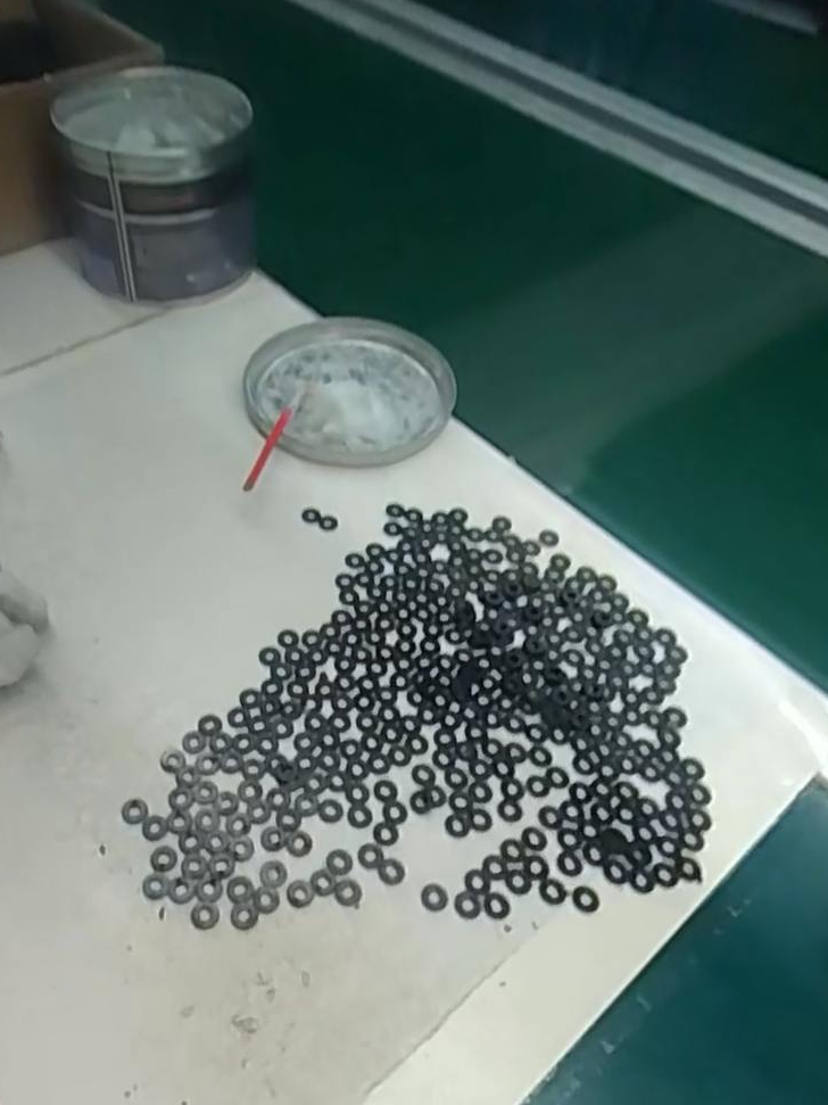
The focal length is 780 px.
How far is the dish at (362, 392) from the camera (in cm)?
50.4
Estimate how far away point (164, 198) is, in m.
0.508
